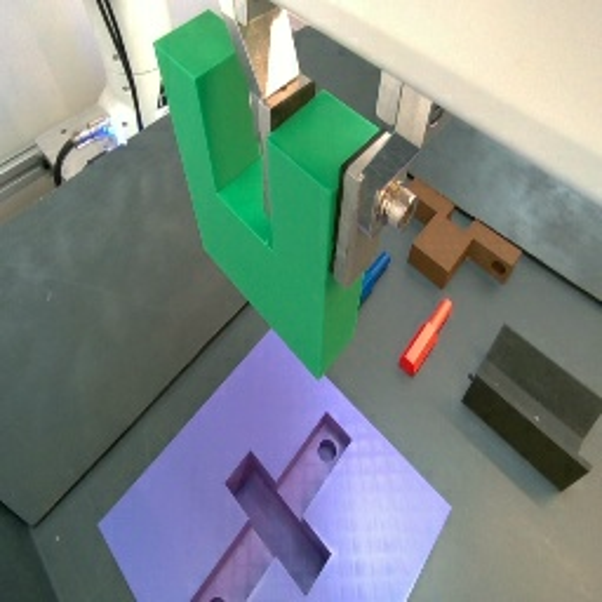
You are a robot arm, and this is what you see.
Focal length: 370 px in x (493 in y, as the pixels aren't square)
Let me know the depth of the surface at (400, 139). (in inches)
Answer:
About 4.5 inches.
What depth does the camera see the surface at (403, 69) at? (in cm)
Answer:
About 7.2 centimetres.
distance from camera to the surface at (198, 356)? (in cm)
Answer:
About 47.5 centimetres.
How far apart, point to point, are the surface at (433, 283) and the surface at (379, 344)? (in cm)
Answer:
About 11.9 centimetres.
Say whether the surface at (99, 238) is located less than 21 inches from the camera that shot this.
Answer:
Yes.
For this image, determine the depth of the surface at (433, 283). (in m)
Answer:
About 0.529 metres.
